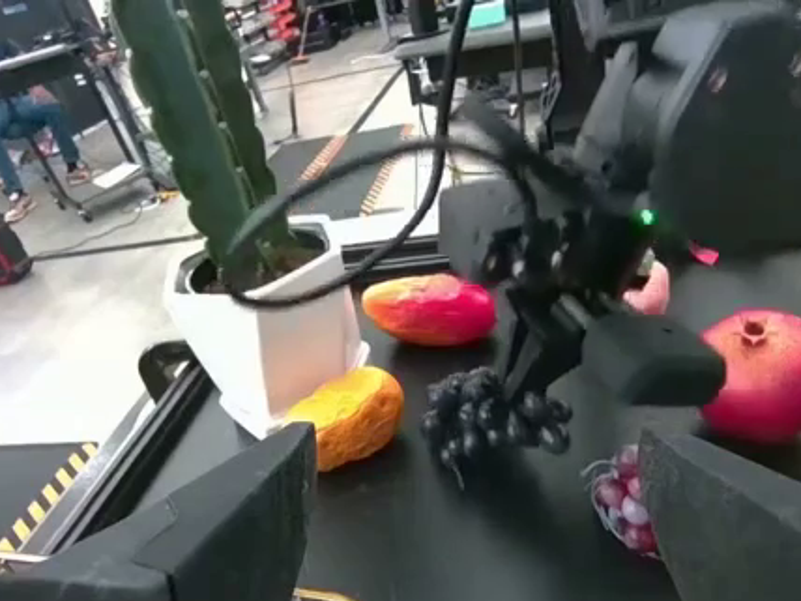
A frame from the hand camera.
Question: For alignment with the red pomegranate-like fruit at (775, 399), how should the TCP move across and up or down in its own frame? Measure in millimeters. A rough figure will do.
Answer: The sideways and vertical offset from the gripper's axis to the red pomegranate-like fruit at (775, 399) is 188 mm right and 91 mm down.

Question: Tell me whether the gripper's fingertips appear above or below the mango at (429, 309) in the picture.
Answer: In the picture, the gripper's fingertips are below the mango at (429, 309).

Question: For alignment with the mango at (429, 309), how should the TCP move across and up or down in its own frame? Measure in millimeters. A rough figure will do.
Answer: The sideways and vertical offset from the gripper's axis to the mango at (429, 309) is 8 mm left and 93 mm down.

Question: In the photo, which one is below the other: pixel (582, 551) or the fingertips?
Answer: In the photo, pixel (582, 551) is below the fingertips.

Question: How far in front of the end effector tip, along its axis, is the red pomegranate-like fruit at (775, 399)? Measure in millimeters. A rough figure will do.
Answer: For the fingertips to be even with the red pomegranate-like fruit at (775, 399), the arm must advance 214 mm.

